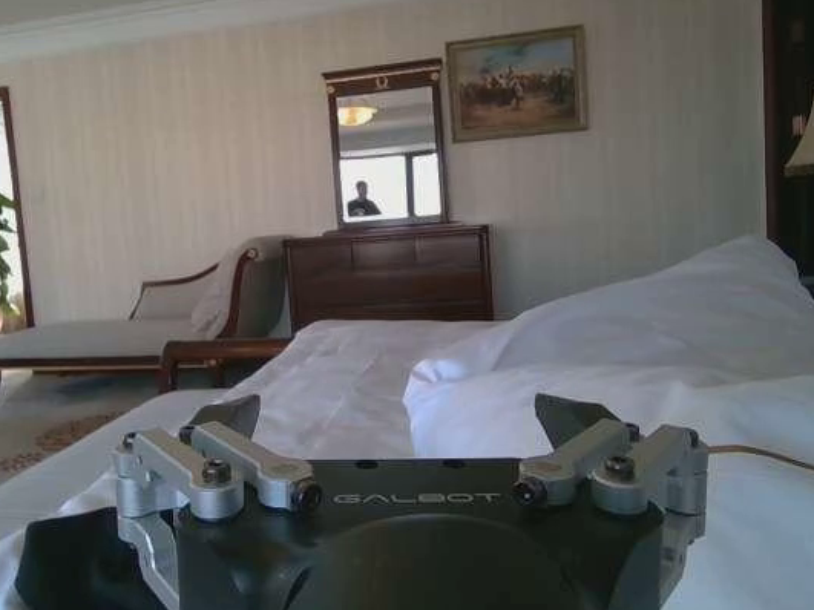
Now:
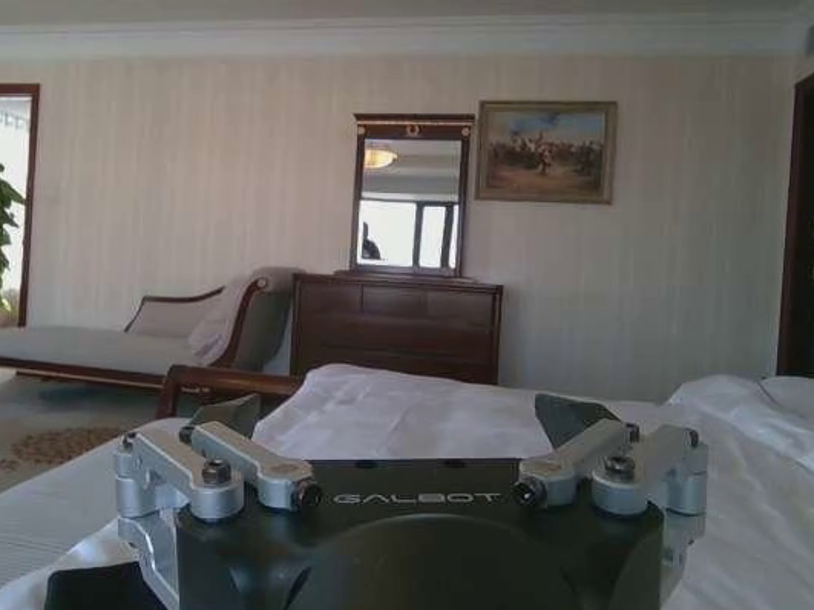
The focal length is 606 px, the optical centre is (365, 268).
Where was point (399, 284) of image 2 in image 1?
[386, 236]
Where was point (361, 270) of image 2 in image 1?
[349, 228]
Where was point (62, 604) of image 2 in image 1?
[38, 549]
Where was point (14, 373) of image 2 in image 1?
[31, 372]
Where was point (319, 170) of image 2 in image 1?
[295, 135]
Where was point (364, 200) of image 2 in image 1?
[344, 158]
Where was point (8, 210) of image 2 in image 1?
[1, 217]
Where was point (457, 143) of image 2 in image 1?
[427, 89]
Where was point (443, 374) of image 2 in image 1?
[441, 319]
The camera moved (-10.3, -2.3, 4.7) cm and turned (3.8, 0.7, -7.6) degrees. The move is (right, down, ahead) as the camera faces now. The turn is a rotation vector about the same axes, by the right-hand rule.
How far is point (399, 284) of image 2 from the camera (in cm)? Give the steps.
In image 1: (386, 236)
Lens distortion: small
Without the rotation = (386, 236) rotated by (-3.8, -0.7, 7.6) degrees = (380, 279)
Disparity in x = 380 - 399 = -19 px
Pixels from centre = 380 - 365 = 15 px
Depth = (focal length * move right - pixels from centre * move ahead) / disparity = (606 * (-10.3) - 15 * 4.7) / (-19) = (-6241.8 - 70.5) / (-19) = -6312.3 / (-19) = 332.2 cm
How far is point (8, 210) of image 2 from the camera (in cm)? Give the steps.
In image 1: (1, 217)
Lens distortion: small
Without the rotation = (1, 217) rotated by (-3.8, -0.7, 7.6) degrees = (0, 209)
Disparity in x = 0 - 8 = -8 px, too small to triangulate
Estimated depth ≈ 482.0 cm
